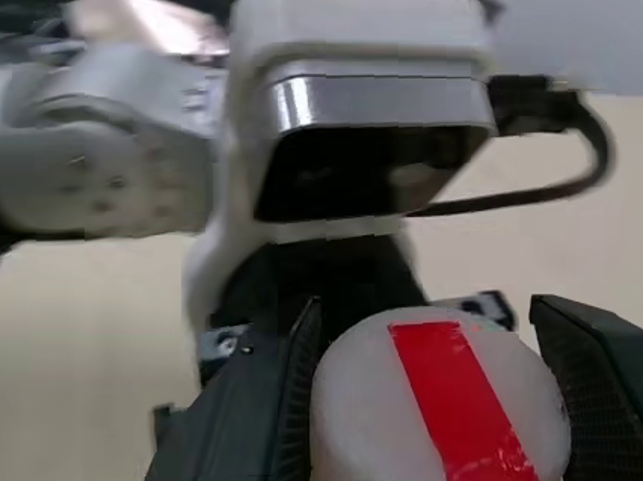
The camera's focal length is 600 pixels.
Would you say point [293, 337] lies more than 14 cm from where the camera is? No.
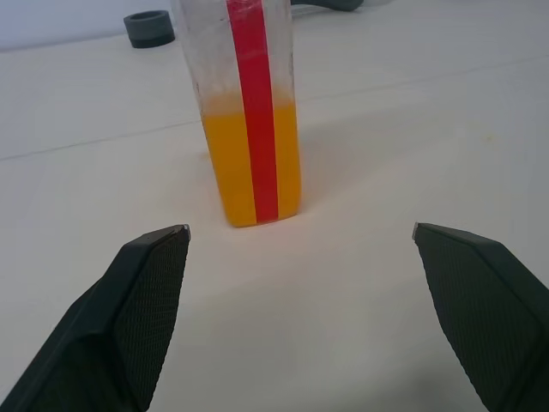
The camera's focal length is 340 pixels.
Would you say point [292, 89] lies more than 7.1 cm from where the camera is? Yes.
